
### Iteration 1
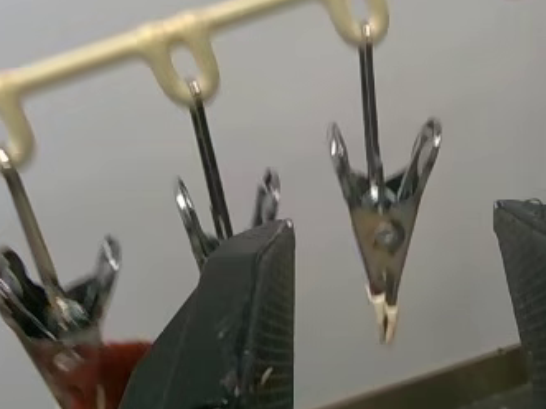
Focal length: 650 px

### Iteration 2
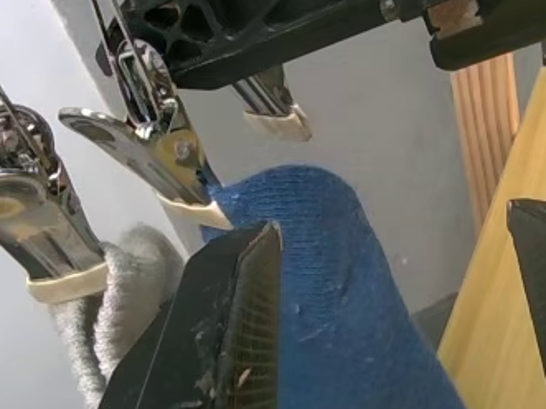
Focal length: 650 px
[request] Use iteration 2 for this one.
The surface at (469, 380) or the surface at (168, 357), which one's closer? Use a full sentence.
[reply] Checking the surface at (168, 357) against the surface at (469, 380), the one with less depth is the surface at (168, 357).
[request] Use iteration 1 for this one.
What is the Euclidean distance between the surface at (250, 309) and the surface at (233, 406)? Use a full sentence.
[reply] As the crow flies, the surface at (250, 309) to the surface at (233, 406) is 0.5 in.
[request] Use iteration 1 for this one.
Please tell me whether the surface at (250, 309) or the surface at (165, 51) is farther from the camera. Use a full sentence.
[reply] As for the surface at (250, 309) and the surface at (165, 51), the farther away is the surface at (165, 51).
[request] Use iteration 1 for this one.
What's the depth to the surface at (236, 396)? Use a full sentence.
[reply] The distance from the camera to the surface at (236, 396) is 2.7 in.
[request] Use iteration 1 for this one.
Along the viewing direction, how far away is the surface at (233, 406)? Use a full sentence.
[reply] The range from the camera to the surface at (233, 406) is 2.6 in.
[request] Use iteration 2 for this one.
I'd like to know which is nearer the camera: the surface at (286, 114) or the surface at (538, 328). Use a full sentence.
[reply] Depth-wise, of the surface at (286, 114) and the surface at (538, 328), the nearer is the surface at (538, 328).
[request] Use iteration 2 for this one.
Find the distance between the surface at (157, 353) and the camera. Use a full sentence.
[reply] From the lens, the surface at (157, 353) is about 2.9 in away.
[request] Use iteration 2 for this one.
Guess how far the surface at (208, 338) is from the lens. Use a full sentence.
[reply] From the lens, the surface at (208, 338) is about 2.9 in away.
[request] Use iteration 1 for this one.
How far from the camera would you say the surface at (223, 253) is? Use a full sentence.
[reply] The surface at (223, 253) has a depth from the camera of 3.5 in.
